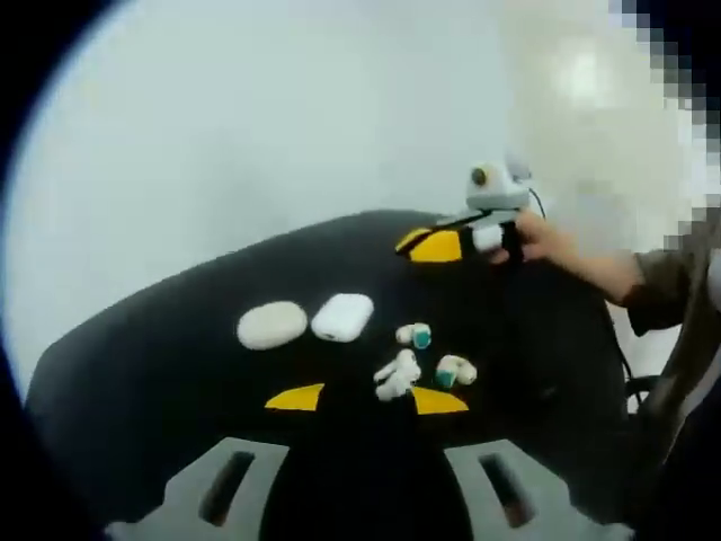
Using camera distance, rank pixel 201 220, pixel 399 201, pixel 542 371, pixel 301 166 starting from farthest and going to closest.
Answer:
pixel 399 201
pixel 301 166
pixel 201 220
pixel 542 371

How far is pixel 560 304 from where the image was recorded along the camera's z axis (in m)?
0.207

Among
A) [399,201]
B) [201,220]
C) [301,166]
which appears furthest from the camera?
[399,201]

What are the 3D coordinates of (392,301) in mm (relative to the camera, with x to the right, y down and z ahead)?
(25, 25, 248)

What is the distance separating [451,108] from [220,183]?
27.10 inches

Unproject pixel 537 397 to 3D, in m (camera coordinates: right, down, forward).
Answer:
(0.112, 0.079, 0.113)

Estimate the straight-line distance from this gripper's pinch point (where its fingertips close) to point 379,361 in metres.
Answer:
0.047

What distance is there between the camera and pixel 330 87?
21.92 inches

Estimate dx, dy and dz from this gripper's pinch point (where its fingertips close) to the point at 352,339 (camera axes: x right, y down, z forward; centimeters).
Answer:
(-1.1, 0.0, 6.4)

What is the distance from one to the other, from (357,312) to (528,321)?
0.540 ft

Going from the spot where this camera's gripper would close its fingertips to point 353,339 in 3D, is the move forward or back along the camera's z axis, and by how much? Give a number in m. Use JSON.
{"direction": "forward", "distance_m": 0.069}

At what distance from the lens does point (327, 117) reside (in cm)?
59.5

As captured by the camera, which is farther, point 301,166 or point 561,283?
point 301,166

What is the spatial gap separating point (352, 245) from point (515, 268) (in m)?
0.292

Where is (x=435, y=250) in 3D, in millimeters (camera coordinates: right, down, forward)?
(64, -25, 224)

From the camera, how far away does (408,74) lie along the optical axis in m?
0.584

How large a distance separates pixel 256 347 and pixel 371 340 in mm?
95

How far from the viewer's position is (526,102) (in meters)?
0.435

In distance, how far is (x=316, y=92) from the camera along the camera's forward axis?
1.742ft

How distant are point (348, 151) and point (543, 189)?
2.050ft

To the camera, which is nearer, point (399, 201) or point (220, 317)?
point (220, 317)

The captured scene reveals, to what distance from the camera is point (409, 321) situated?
8.41 inches

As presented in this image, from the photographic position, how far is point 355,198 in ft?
2.592

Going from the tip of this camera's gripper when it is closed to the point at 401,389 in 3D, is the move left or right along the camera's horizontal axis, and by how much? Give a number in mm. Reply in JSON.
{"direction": "right", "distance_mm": 22}

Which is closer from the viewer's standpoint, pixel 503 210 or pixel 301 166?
pixel 503 210

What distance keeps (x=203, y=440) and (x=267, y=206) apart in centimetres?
56.0

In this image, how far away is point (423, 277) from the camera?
0.981 ft
